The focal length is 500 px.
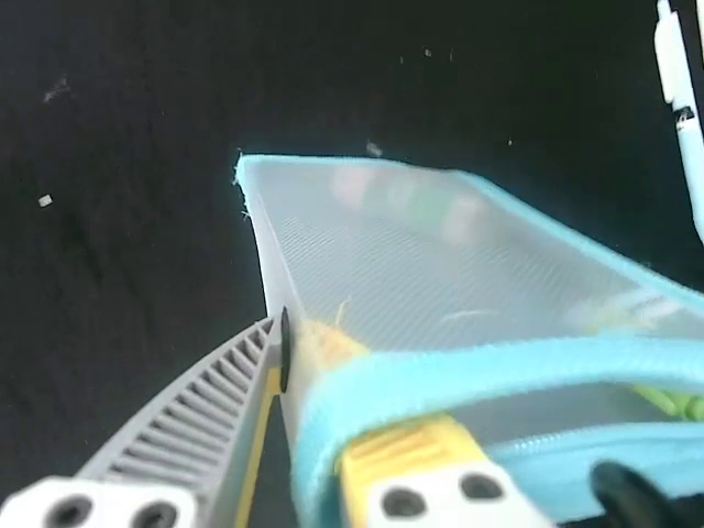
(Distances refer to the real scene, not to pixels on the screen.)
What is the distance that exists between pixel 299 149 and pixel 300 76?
0.036 metres

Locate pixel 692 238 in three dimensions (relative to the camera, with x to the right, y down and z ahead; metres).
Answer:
(0.180, -0.009, 0.256)

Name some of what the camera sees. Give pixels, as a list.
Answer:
- pouch [440,276]

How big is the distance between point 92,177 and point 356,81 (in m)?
0.145

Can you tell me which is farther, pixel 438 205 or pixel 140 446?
pixel 438 205

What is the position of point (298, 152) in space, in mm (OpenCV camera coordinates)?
(-21, -54, 258)

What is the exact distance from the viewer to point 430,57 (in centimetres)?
25.2

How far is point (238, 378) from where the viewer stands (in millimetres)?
109

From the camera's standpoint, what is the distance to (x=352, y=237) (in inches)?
7.78

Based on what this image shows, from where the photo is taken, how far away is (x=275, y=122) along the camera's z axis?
0.840 ft

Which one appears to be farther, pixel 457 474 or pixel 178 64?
pixel 178 64

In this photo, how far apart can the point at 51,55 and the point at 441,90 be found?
0.200 m

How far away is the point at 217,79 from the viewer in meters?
0.255

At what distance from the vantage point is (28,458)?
278mm

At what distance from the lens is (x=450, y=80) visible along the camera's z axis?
25.3 cm

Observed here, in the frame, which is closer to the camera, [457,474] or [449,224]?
[457,474]

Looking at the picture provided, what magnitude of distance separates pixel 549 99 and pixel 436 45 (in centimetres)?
6.3

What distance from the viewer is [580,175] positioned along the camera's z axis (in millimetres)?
255
